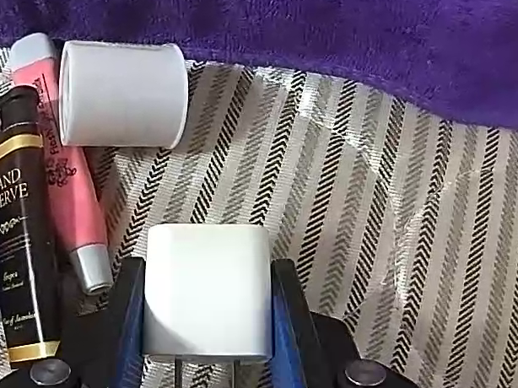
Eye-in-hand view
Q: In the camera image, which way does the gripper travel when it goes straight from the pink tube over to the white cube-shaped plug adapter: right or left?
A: right
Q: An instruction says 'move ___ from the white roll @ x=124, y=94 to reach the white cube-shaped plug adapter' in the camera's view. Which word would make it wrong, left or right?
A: left
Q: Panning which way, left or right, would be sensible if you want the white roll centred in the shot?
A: left
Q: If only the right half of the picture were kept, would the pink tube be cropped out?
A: yes
